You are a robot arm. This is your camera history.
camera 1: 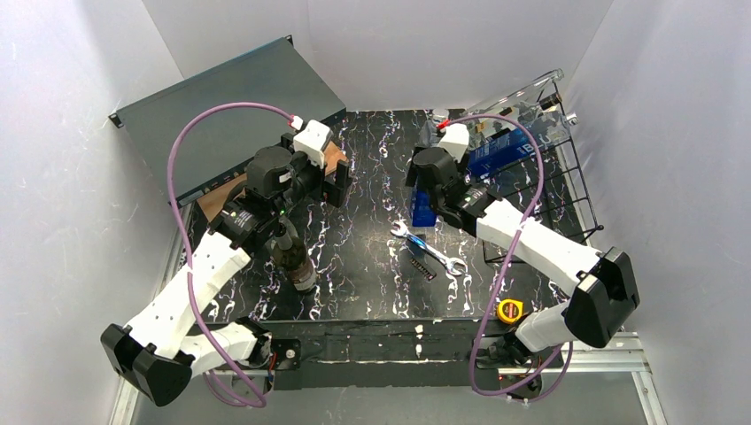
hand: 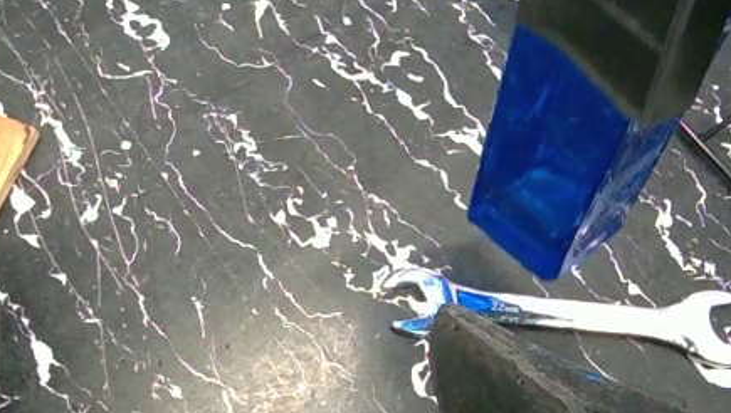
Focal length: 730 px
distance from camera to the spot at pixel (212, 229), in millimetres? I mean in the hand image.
about 467 mm

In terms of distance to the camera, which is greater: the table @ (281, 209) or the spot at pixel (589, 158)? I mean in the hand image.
the table @ (281, 209)

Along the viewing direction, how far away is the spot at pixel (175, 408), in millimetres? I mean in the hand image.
about 415 mm

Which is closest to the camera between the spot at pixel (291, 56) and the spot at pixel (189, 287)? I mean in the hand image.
the spot at pixel (189, 287)

